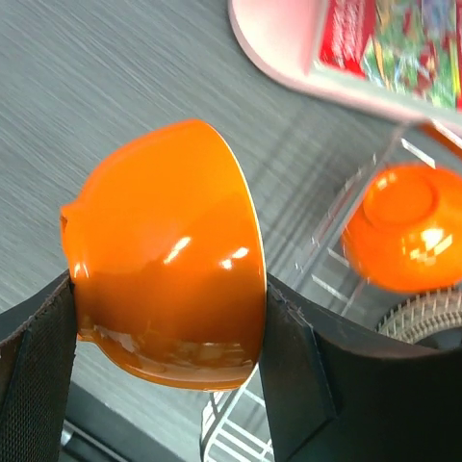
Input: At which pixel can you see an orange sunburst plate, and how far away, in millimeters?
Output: The camera can't see the orange sunburst plate from here.
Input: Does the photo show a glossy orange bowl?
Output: Yes
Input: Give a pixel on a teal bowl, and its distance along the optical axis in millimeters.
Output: I'd need a view that shows the teal bowl, and this one doesn't.
